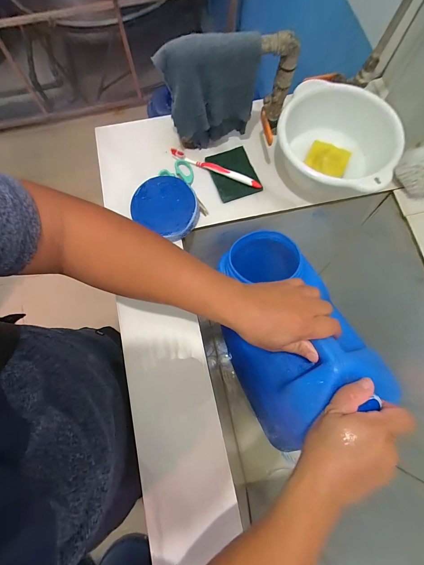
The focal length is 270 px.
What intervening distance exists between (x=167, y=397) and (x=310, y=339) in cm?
24.8

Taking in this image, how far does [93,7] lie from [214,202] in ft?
4.634

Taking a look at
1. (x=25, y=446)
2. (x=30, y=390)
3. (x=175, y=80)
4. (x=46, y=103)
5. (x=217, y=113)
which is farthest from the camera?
(x=46, y=103)

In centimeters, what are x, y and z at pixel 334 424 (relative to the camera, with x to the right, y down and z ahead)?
(13.5, 15.6, 29.4)

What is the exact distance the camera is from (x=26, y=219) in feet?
0.806

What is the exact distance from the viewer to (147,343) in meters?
0.453

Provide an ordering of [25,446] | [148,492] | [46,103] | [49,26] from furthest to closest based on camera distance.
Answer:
1. [46,103]
2. [49,26]
3. [148,492]
4. [25,446]

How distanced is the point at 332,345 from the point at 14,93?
2103 millimetres

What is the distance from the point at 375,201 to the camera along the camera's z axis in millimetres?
541

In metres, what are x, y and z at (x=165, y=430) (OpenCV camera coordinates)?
(-0.072, 0.233, 0.421)

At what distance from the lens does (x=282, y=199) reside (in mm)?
519

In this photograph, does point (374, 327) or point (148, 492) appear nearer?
point (148, 492)

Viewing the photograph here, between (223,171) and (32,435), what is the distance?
478 mm

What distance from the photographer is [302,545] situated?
9.52 inches

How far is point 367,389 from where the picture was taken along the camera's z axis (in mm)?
299

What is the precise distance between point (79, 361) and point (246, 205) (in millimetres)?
378

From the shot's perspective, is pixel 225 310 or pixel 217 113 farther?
pixel 217 113

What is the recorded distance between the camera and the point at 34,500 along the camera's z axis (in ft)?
0.730

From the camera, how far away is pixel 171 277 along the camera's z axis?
30.9cm

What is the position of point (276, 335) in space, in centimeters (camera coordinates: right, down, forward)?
(7.7, 6.4, 32.6)

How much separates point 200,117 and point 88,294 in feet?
3.806

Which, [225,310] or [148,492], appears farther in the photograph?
[148,492]

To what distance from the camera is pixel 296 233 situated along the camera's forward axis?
60.8cm
